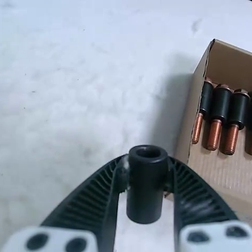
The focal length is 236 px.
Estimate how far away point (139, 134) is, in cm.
21.7
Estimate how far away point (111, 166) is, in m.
0.12
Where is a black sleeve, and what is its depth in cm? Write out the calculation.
Location: (145, 184)
Opposite edges: (147, 223), (149, 145)
Size in the image = sqrt((149 - 147)^2 + (223 - 145)^2) = 78 px
True size ≈ 4.4 cm
Depth = focal length * true size / size in the image = 236 * 4.4 / 78 = 13.3 cm
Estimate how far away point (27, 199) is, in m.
0.17
